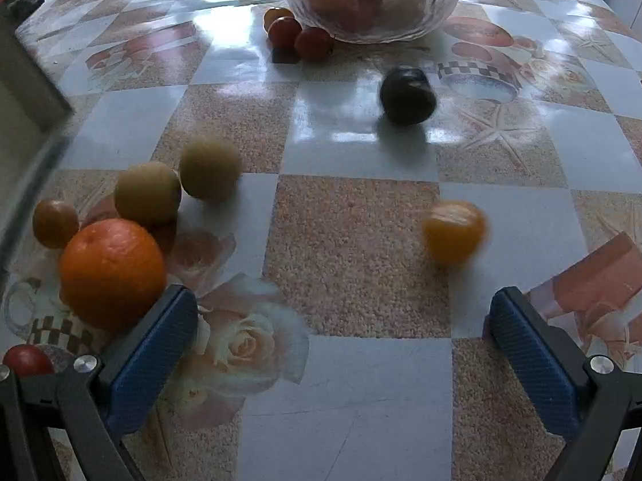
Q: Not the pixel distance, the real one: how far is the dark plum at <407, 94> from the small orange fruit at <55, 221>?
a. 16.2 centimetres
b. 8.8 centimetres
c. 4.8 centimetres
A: a
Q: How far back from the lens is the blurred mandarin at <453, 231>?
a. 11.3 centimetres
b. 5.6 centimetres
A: a
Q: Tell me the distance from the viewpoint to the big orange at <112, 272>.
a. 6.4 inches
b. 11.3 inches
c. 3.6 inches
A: c
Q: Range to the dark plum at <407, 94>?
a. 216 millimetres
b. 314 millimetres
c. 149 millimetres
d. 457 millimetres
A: c
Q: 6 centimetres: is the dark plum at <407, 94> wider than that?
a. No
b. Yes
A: a
